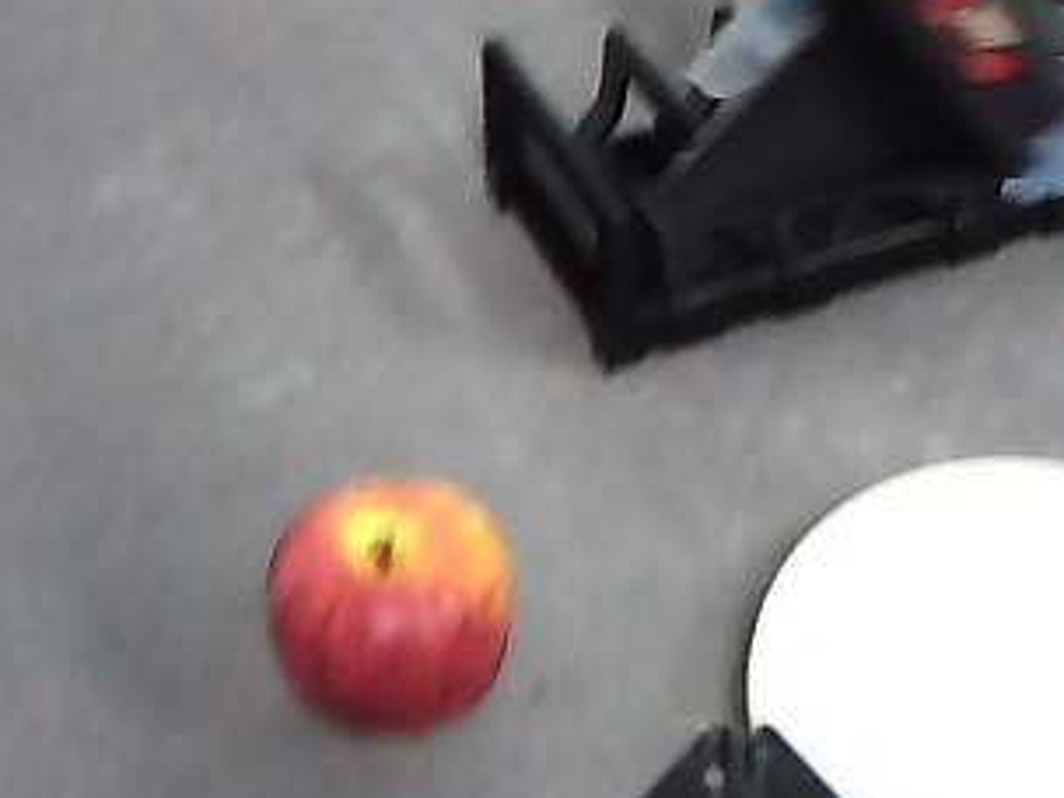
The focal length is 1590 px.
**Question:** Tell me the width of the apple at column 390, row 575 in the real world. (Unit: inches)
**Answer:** 2.7

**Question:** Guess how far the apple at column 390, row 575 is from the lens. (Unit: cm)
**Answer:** 45.6

